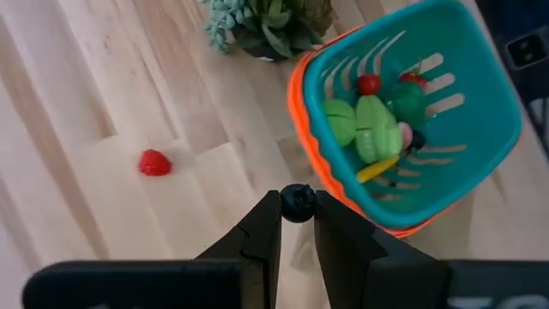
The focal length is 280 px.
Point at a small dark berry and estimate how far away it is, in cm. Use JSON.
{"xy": [298, 203], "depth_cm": 10.3}
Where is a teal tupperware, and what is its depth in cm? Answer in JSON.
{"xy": [480, 112], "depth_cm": 30.7}
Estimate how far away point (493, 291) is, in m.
0.04
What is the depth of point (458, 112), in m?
0.33
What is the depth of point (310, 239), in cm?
28.9
